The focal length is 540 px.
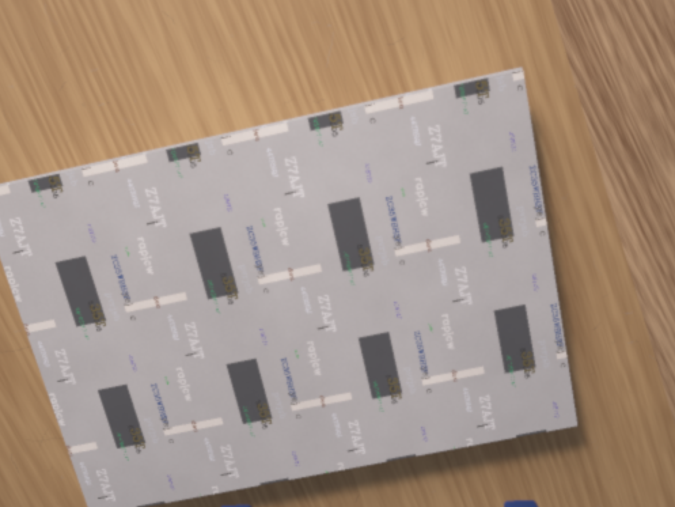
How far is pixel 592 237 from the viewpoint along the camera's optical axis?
0.682 feet

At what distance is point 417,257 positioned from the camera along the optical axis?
19.3 centimetres

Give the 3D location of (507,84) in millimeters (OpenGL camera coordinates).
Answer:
(57, 57, -179)

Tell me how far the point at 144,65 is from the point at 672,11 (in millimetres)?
196

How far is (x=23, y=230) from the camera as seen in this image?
7.91 inches

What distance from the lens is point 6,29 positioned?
0.21 m

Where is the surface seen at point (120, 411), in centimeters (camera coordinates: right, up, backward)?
(-8.3, -6.1, -21.3)

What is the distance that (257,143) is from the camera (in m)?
0.19

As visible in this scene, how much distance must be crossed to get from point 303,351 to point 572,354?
0.363ft

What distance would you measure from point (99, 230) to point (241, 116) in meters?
0.07

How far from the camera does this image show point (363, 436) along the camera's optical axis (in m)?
0.21

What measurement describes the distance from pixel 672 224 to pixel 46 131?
24.6 centimetres

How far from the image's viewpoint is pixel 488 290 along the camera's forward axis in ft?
0.63

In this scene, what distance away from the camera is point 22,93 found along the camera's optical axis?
21.3 centimetres
